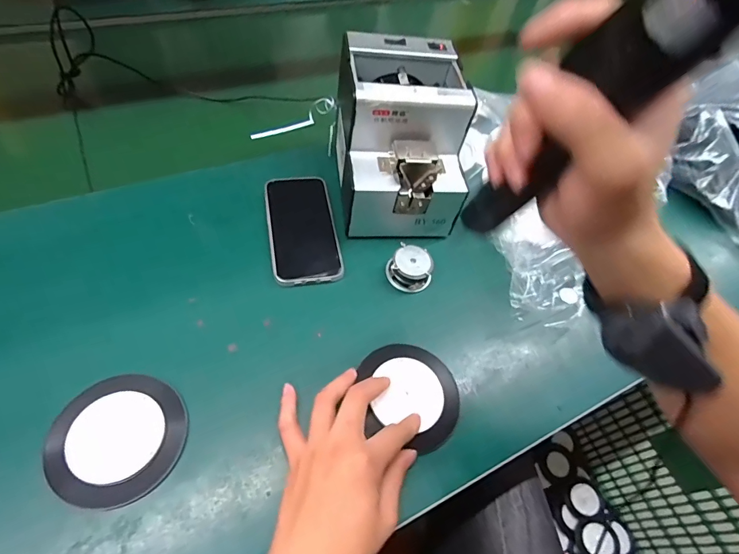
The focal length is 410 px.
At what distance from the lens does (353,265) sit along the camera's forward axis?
453 mm

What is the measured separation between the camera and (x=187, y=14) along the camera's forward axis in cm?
78.8

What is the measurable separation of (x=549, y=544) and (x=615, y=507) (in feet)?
2.421

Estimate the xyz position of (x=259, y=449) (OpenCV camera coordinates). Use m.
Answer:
(-0.092, 0.145, 0.343)

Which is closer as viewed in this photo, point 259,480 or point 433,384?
point 259,480

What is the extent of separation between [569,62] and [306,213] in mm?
325

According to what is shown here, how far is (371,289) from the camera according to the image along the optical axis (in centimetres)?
44.5

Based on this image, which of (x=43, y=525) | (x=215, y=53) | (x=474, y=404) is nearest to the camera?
(x=43, y=525)

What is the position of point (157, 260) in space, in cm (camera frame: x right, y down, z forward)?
(-21.9, -1.7, 42.3)

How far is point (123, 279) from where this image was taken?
40.2cm

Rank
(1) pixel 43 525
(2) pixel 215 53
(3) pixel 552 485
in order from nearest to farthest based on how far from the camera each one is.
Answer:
(1) pixel 43 525
(2) pixel 215 53
(3) pixel 552 485

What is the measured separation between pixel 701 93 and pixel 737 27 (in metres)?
0.641

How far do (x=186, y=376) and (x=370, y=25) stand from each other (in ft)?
2.882

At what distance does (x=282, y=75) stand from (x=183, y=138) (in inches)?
14.95

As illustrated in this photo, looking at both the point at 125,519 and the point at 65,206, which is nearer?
the point at 125,519

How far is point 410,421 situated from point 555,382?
16.2 cm

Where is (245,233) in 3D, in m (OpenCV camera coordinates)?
(-0.138, -0.048, 0.457)

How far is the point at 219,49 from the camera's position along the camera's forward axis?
857mm

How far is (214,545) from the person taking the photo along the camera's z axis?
0.301 metres

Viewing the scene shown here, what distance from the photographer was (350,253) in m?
0.460

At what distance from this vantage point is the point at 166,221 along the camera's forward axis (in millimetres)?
453

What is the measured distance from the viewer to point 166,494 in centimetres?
31.6

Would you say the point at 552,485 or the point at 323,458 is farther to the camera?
the point at 552,485
